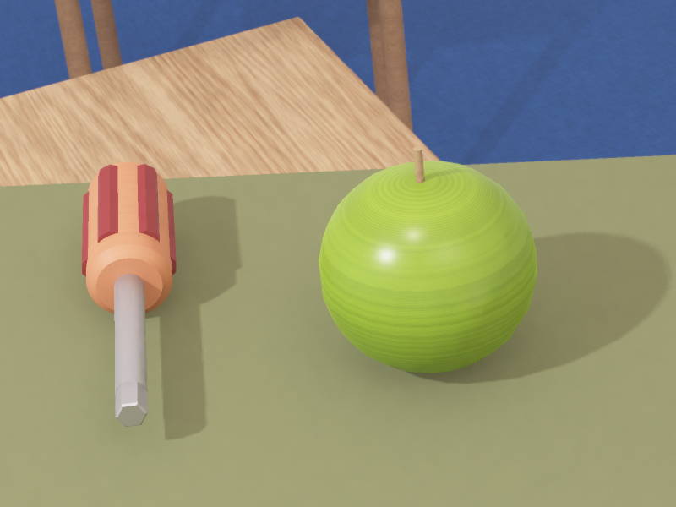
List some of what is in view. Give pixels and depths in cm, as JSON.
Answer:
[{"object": "screwdriver", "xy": [128, 267], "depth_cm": 60.8}]

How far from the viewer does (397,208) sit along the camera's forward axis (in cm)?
55.6

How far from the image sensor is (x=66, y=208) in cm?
68.0

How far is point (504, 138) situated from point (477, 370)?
7.503ft

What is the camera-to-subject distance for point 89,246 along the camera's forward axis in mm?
619

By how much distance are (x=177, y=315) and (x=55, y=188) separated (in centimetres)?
9.4

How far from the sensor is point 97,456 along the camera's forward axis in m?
0.566

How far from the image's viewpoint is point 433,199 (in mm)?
556

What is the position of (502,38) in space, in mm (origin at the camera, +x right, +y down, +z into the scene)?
(248, -324, 3105)

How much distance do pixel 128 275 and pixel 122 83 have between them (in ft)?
2.712

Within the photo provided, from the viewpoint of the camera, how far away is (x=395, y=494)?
540mm

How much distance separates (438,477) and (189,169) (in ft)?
2.576

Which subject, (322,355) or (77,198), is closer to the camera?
(322,355)

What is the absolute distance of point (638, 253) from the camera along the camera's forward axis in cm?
62.4

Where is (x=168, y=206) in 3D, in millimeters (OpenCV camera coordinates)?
(-53, -15, 644)

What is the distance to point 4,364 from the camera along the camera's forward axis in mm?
607

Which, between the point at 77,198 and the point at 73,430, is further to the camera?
the point at 77,198

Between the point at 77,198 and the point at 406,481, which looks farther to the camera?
the point at 77,198
